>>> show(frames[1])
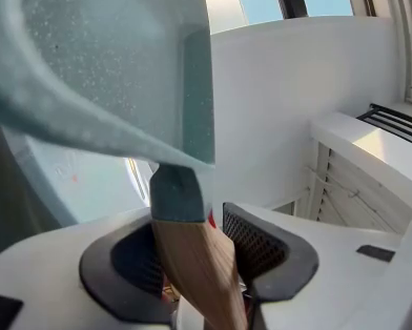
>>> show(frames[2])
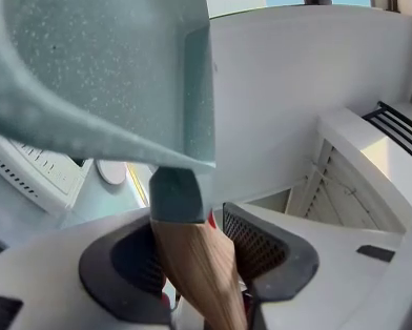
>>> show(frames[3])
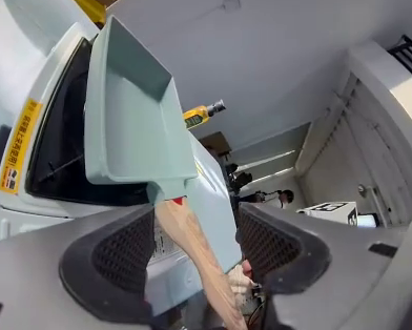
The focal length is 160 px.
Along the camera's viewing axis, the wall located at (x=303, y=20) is 0.78m out.
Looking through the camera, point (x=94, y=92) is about 0.10m away.
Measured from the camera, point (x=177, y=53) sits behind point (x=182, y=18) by 0.23m.
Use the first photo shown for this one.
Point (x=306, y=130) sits 1.67m from the camera.
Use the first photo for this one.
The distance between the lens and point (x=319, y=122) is 1.53m.
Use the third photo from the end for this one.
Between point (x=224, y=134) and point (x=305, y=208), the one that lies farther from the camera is point (x=305, y=208).
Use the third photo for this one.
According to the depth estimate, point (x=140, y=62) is 0.18m from the camera.
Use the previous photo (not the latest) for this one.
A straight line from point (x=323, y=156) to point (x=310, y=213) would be 1.47m long.
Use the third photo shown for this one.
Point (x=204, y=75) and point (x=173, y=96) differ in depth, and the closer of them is point (x=173, y=96).
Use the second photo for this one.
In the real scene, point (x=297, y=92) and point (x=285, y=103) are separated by 0.16m, point to point.
